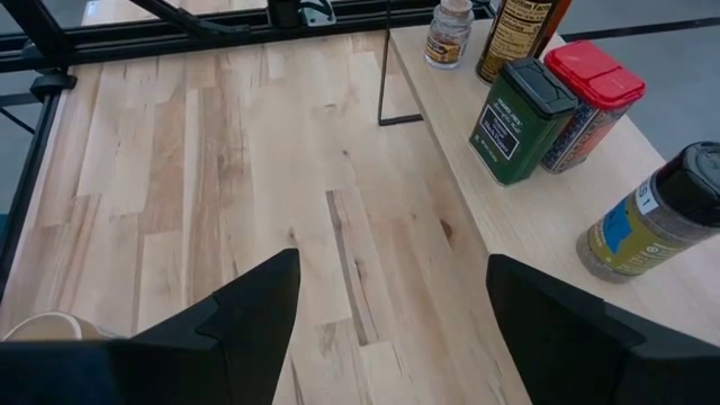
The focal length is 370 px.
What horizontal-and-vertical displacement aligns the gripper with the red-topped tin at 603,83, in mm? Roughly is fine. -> 161 mm to the right and 47 mm up should do it.
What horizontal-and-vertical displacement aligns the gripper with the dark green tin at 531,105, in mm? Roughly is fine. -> 105 mm to the right and 33 mm up should do it.
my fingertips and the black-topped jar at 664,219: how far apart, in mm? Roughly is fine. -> Close to 188 mm.
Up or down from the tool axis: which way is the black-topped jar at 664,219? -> For pointing at the black-topped jar at 664,219, the required vertical shift in the end effector's frame is down.
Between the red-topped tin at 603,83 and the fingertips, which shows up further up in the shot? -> The red-topped tin at 603,83 is further up in the shot.
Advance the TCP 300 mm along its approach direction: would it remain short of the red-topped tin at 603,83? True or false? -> False.
